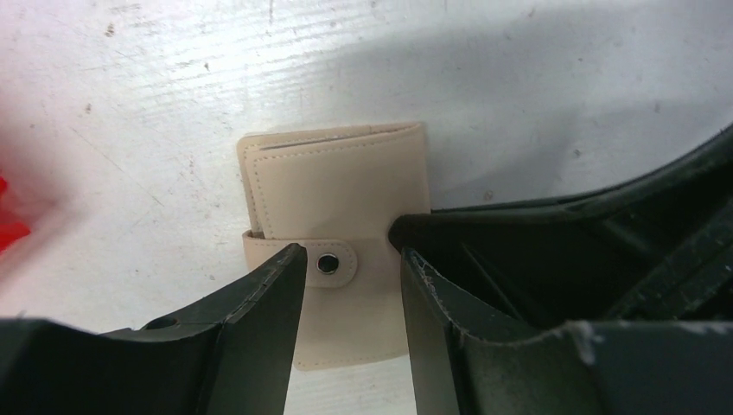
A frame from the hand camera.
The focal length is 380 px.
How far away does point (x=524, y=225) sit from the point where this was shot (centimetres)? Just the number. 12
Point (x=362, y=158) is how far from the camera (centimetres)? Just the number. 15
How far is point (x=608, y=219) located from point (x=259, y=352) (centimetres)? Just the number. 10
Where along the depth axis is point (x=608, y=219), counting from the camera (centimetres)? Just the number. 10
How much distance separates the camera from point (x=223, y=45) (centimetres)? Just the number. 15
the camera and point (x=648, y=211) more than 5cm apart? yep
